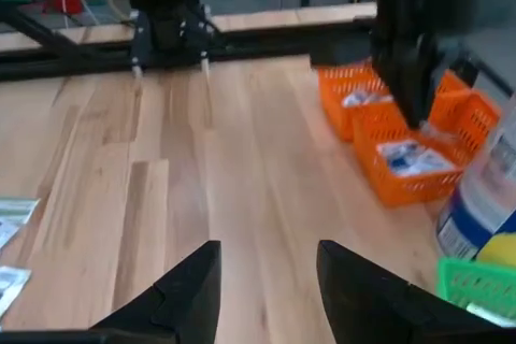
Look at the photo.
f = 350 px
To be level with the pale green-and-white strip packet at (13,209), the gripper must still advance 25 cm.
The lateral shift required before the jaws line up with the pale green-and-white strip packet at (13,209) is 26 cm to the left.
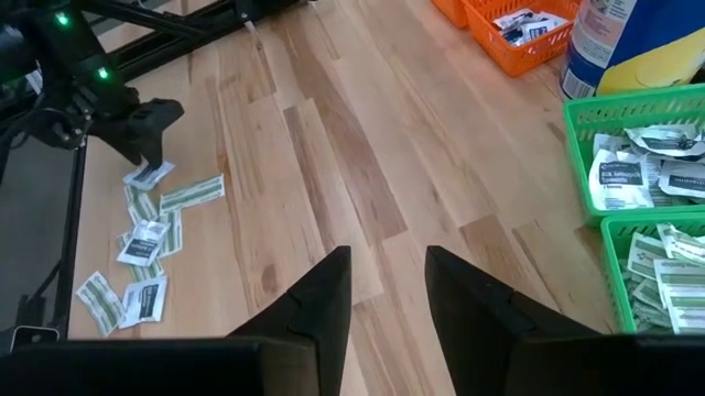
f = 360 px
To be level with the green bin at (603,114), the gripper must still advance 23 cm.
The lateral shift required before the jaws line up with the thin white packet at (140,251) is 28 cm to the left.
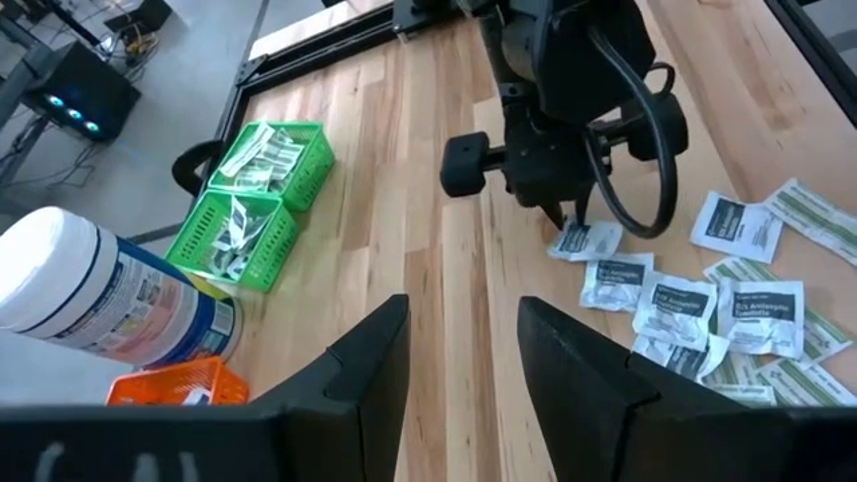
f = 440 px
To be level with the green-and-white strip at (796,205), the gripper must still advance 23 cm.
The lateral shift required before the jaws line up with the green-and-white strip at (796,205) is 27 cm to the right.
